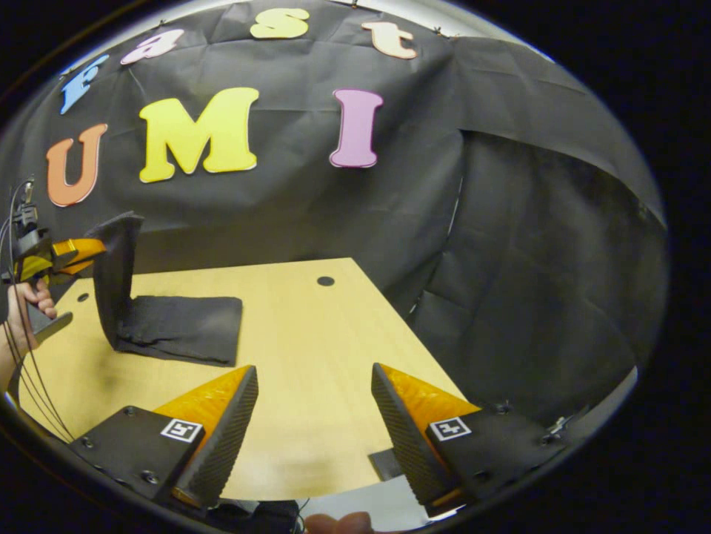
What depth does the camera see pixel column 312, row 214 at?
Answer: about 759 mm
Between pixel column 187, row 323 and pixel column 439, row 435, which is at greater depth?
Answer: pixel column 187, row 323
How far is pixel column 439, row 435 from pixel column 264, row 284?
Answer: about 697 mm
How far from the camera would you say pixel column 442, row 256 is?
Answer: about 1030 mm
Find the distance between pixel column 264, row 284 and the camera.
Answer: about 688 mm
